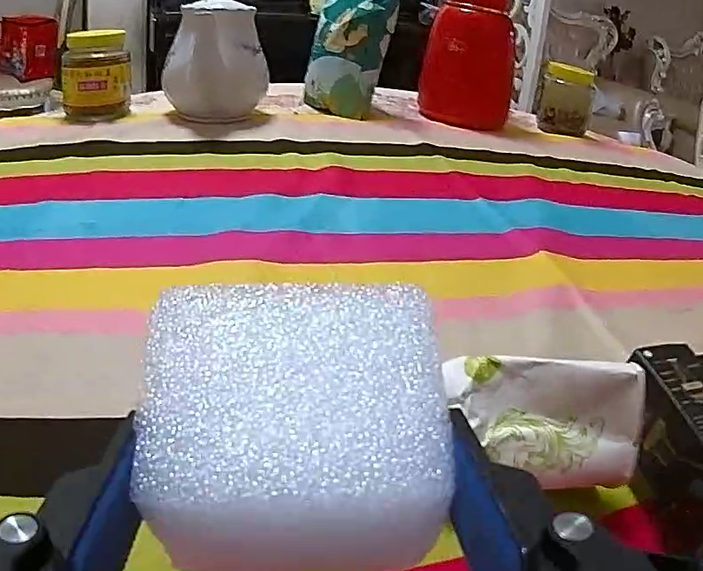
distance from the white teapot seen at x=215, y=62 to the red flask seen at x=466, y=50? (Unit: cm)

34.9 centimeters

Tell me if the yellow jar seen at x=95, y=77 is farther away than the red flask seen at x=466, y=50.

nope

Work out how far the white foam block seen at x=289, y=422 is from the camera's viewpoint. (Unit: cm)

10.7 centimeters

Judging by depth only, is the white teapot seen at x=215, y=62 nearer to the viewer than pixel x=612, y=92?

yep

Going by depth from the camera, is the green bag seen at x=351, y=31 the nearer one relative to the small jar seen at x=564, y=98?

yep

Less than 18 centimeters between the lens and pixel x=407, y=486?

yep

